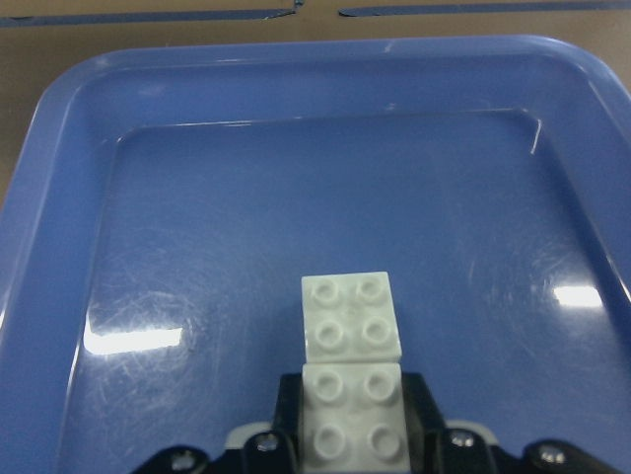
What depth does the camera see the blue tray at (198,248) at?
Roughly 19.6 centimetres.

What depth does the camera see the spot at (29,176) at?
Roughly 18.0 centimetres.

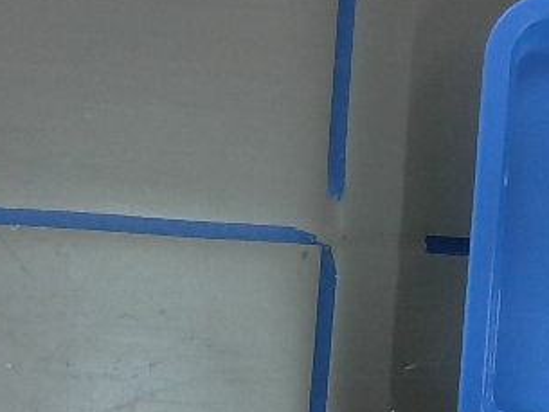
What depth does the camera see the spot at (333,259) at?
Roughly 49.4 centimetres.

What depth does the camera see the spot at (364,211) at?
Roughly 49.2 centimetres.

